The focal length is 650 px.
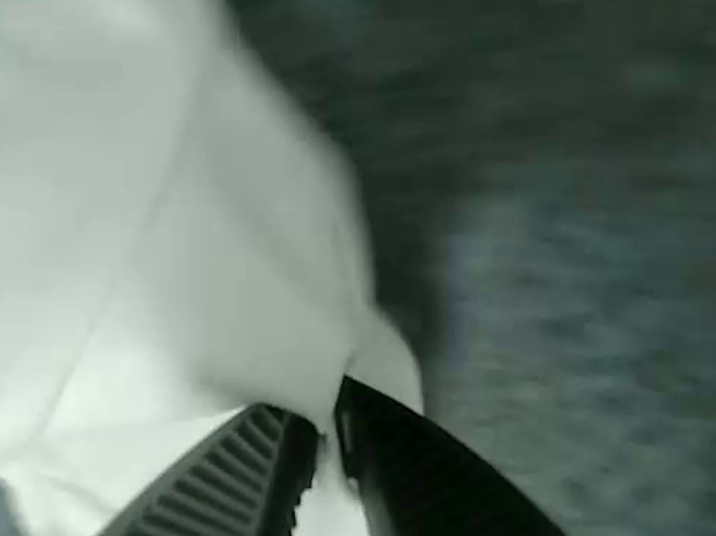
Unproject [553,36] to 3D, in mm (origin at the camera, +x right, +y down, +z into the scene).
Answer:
(42, -50, 141)

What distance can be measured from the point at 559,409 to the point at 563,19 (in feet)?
0.34

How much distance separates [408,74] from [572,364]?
89 mm

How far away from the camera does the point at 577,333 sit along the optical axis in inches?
6.73

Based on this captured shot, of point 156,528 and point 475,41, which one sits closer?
point 156,528

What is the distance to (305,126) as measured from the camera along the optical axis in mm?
148

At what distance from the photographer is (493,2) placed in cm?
13.8

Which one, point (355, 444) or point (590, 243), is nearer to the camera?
point (355, 444)

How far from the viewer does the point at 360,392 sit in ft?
0.45

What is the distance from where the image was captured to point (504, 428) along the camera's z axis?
0.18 meters

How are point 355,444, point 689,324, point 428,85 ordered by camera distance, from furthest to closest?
point 689,324 → point 428,85 → point 355,444

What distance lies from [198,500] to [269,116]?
8.4 centimetres

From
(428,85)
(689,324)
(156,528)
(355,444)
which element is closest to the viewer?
(156,528)

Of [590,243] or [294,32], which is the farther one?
[590,243]

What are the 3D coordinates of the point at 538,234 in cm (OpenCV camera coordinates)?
(4.4, -0.8, 15.9)

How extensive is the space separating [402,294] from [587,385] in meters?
0.06

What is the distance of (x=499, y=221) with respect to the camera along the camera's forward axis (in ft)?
0.52

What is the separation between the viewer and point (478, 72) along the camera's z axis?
144 mm

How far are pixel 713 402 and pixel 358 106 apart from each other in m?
0.13

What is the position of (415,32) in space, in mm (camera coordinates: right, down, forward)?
(12, -50, 140)

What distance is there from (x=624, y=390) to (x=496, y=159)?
77 millimetres

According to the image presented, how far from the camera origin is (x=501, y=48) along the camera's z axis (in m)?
0.14

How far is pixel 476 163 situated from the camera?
0.498 ft
